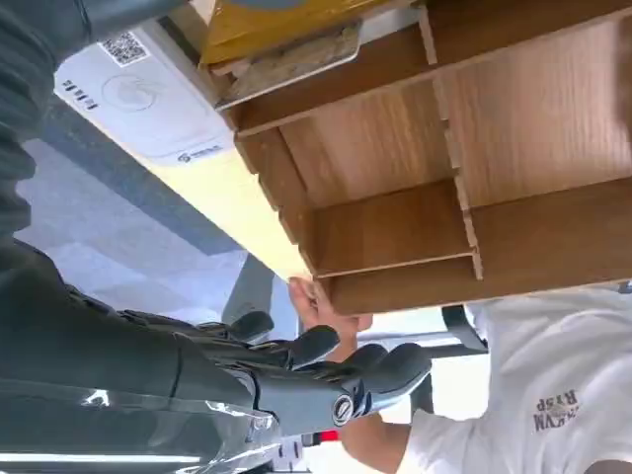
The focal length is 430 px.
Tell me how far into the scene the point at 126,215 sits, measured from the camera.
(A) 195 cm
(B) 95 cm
A
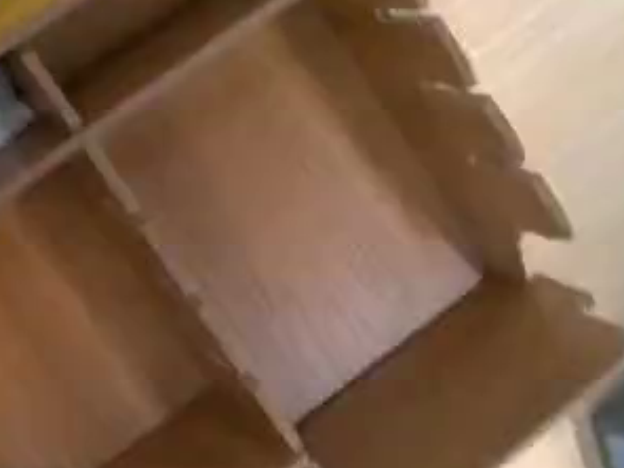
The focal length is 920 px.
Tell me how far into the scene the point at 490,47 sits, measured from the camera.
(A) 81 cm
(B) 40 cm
B
